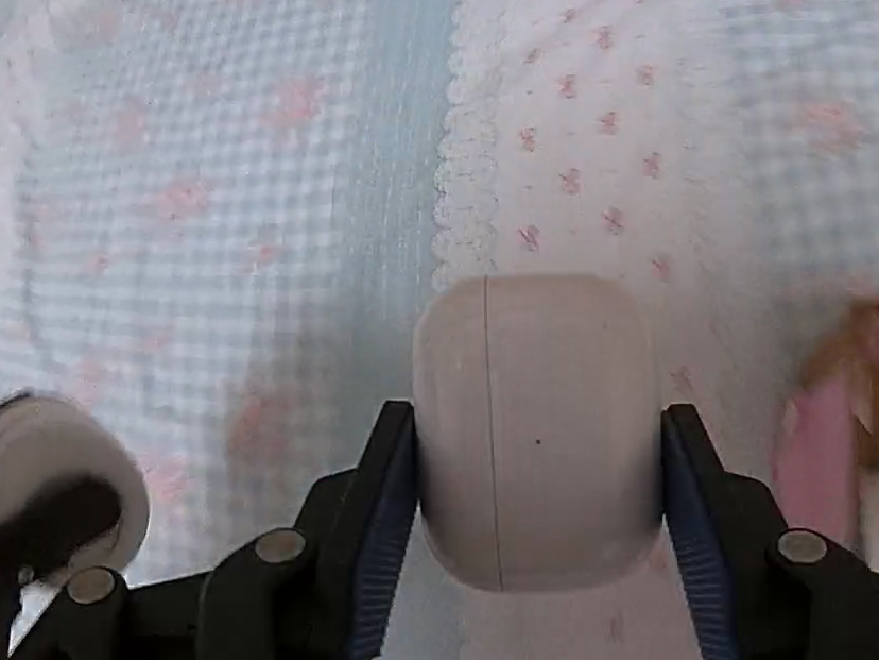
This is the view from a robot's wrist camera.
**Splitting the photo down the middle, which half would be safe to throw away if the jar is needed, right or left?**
Right

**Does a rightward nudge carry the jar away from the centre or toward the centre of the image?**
Toward the centre

